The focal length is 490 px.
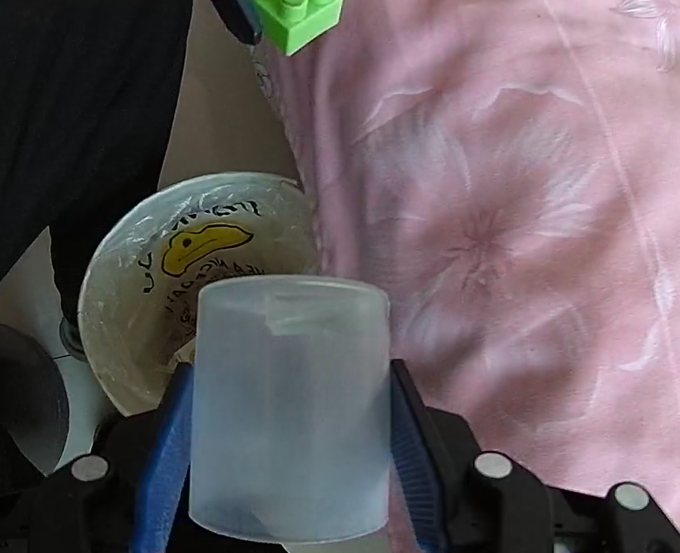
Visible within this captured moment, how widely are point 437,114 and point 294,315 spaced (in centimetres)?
13.0

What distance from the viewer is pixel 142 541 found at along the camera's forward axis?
0.216 feet

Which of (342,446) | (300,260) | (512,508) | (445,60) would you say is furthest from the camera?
(300,260)

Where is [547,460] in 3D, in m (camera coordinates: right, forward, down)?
(0.081, 0.165, 0.070)

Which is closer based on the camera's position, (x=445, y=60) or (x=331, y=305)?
(x=331, y=305)

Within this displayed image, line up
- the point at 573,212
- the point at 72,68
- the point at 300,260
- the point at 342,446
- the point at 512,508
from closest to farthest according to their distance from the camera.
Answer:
the point at 512,508, the point at 342,446, the point at 573,212, the point at 72,68, the point at 300,260

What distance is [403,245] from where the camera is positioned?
21.1 centimetres

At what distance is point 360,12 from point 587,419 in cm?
20.2

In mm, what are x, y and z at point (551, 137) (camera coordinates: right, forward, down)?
(85, 173, -54)

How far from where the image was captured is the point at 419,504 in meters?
0.085

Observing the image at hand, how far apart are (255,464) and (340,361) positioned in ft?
0.089

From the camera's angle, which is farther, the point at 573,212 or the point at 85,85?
the point at 85,85

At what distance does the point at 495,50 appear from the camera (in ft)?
0.600

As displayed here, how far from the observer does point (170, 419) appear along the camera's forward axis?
0.090 metres

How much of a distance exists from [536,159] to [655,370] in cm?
9.4

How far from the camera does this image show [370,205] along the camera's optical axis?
224mm

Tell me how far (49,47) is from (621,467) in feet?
1.307

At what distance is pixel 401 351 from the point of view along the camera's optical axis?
0.227m

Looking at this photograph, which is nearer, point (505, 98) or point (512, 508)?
point (512, 508)

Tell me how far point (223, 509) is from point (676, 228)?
19.1 cm

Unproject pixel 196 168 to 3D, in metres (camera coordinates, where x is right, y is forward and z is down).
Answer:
(-0.229, 0.740, -0.173)

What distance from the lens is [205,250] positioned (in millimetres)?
510

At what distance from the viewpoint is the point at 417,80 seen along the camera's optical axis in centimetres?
19.9
